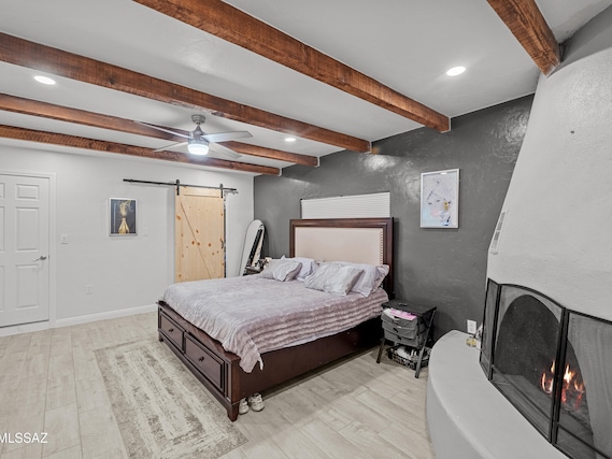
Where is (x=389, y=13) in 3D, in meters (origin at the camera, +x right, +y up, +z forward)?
(0.43, 1.11, 1.53)

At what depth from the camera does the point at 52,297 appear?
4.00 m

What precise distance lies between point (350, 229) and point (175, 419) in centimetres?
287

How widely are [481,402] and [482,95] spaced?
2.33m

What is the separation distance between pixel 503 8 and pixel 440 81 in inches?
39.3

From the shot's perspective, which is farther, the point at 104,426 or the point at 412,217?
the point at 412,217

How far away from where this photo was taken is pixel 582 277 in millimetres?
1297

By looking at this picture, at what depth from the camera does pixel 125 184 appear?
454 cm

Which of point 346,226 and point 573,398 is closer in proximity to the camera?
point 573,398

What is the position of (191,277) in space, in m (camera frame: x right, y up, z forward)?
(-2.05, -0.87, 5.21)

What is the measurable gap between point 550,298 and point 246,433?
2015mm

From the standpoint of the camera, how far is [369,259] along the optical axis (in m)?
3.83

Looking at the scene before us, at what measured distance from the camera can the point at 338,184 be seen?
443cm

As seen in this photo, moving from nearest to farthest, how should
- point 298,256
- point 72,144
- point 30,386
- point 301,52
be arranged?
point 301,52 < point 30,386 < point 72,144 < point 298,256

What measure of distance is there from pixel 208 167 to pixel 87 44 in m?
3.07

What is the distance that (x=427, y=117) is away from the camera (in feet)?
9.06

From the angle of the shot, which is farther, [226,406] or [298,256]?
[298,256]

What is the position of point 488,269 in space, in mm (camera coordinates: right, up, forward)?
(1348, -294, 2216)

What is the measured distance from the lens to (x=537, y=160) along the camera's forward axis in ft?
5.67

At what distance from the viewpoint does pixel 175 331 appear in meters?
3.10

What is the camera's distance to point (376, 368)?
3.00m

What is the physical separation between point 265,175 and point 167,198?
1884mm

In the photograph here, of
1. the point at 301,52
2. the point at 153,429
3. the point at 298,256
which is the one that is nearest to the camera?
the point at 301,52
